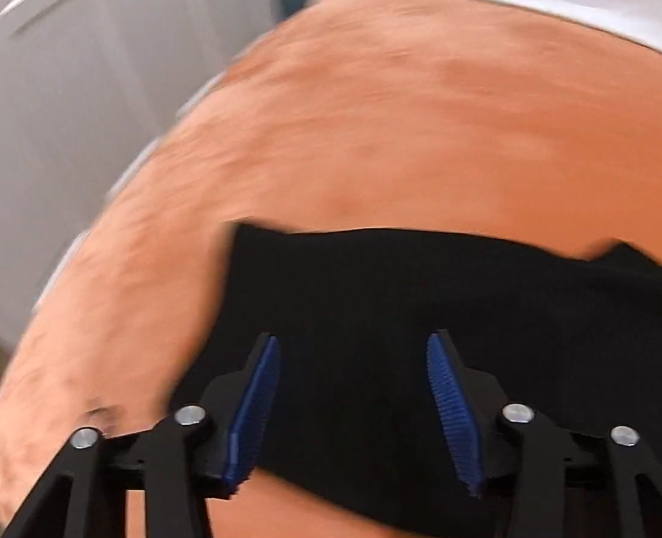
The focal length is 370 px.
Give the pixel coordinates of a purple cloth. Purple cloth not visible
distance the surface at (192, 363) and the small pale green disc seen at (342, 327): Can't see any small pale green disc
Find an orange bedspread. Give the pixel, then the depth in inches. (414, 115), 16.9 inches
Which is nearer to us in this shot, the surface at (353, 497) or the surface at (522, 312)? The surface at (353, 497)
How do the surface at (559, 372) and the surface at (255, 200) compare, which is closer to the camera? The surface at (559, 372)
